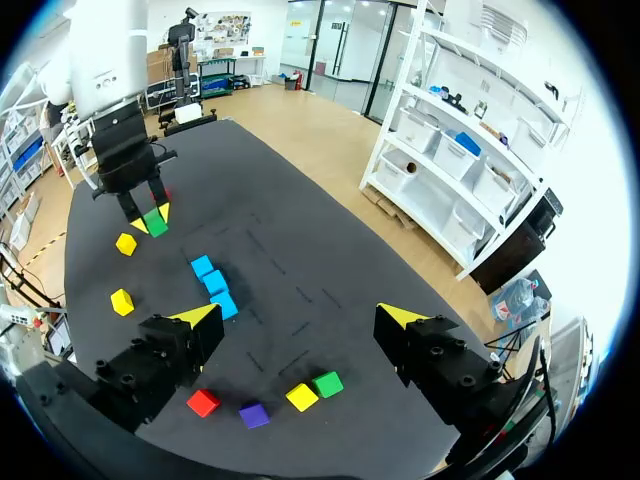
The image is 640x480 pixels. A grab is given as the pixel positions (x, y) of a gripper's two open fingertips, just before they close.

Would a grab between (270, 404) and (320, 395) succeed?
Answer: No

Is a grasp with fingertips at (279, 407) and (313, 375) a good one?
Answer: No

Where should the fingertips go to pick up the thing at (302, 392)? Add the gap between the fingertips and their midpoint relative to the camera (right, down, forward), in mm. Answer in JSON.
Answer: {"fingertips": [[288, 371], [309, 421]], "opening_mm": 85, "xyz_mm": [-12, 228, 229]}

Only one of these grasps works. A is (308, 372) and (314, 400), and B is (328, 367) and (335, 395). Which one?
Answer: B

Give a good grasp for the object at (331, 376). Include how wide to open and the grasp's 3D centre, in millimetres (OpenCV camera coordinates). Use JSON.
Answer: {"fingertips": [[307, 392], [340, 375]], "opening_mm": 54, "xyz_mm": [25, 214, 244]}

